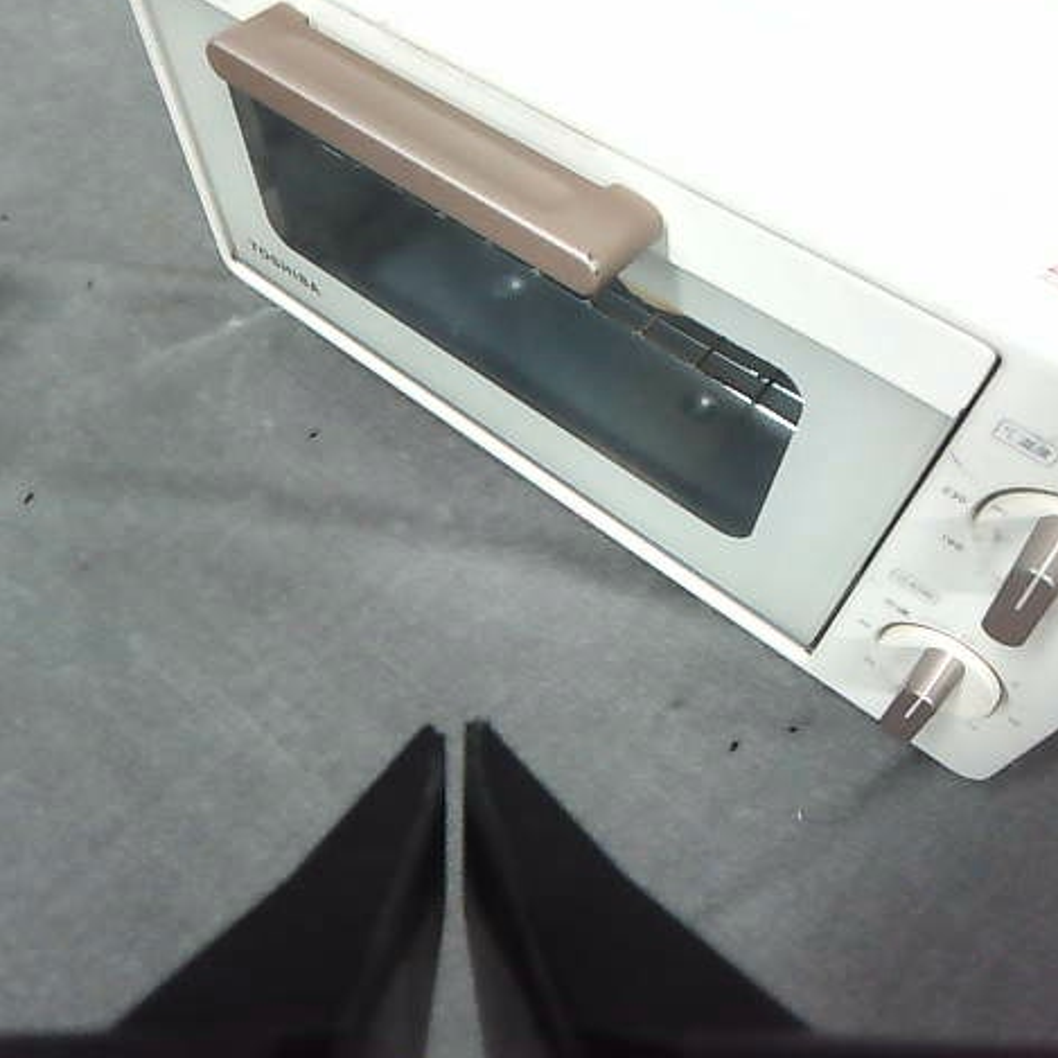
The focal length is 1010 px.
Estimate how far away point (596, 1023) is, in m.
0.067
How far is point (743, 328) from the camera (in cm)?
25.4
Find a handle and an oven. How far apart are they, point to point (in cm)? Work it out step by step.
Handle: at (431, 154), depth ≈ 25.8 cm
Oven: at (792, 540), depth ≈ 30.9 cm
Gap across the image ≈ 14.7 cm
Depth gap = 30.9 - 25.8 = 5.1 cm
Total distance = √(gap across the image² + depth gap²) = √(14.7² + 5.1²) = 15.6 cm
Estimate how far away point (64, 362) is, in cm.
47.7
